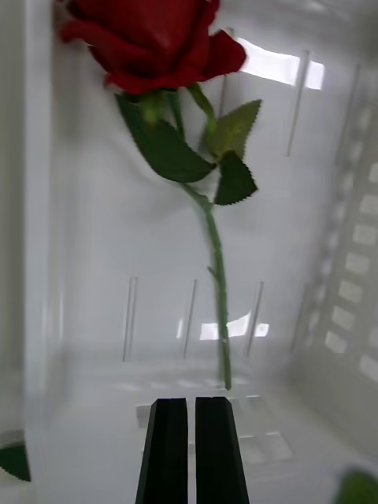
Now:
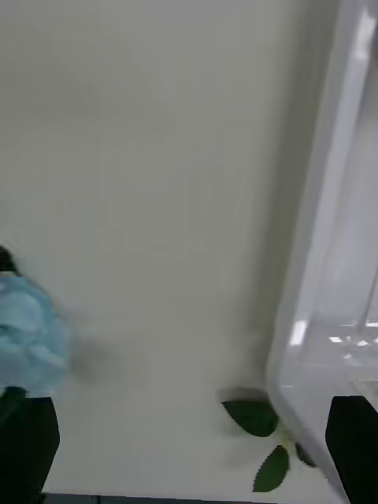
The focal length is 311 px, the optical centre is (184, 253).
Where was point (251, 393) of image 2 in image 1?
[19, 438]
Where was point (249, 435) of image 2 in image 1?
[27, 482]
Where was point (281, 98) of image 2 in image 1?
out of view
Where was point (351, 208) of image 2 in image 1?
[88, 236]
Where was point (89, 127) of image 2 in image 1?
out of view
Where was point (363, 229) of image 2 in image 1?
[105, 258]
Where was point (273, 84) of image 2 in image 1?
out of view
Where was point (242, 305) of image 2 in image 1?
out of view
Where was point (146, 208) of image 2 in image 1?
out of view
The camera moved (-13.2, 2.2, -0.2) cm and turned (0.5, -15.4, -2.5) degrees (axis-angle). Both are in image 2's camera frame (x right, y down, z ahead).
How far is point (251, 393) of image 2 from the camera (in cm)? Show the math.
Same point in image 1: (19, 438)
Lens distortion: small
With the camera's turn undone = (19, 438) rotated by (-0.5, 15.4, 2.5) degrees = (107, 418)
Shift in x = 107 − 251 = -144 px
Pixels from centre = 107 − 184 = -77 px
Depth = (focal length × move right − pixels from centre × move ahead) / shift = (311 × (-13.2) − (-77) × (-0.2)) / (-144) = (-4105.2 − 15.4) / (-144) = -4120.6 / (-144) = 28.6 cm
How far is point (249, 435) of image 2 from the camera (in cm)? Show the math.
Same point in image 1: (27, 482)
Lens distortion: too large to triangulate
Depth ≈ 29.7 cm
